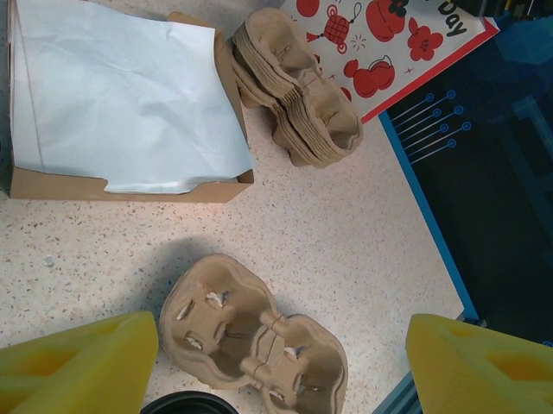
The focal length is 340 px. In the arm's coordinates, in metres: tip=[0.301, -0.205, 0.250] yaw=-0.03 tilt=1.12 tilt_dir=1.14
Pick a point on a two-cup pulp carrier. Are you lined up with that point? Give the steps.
Two-cup pulp carrier: pixel (251, 341)
Where the gripper would land if lowered straight down: (89, 364)
Offset right in the image ~ 0.124 m
Offset up in the image ~ 0.025 m
Image right, in the arm's axes = (cos(yaw), sin(yaw)) = (cos(-0.03), sin(-0.03)) = (1.000, -0.030)
Image up, in the arm's axes = (-sin(yaw), cos(yaw)) = (0.030, 1.000)
Move = offset right * image right + offset up * image up = 0.124 * (1.000, -0.030) + 0.025 * (0.030, 1.000) = (0.125, 0.021) m
New position = tip + move = (0.301, -0.205) + (0.125, 0.021) = (0.426, -0.184) m
Distance to move = sqrt(0.125**2 + 0.021**2) = 0.127 m
Lined up (within 0.02 m)? 0.127 >= 0.02, so no
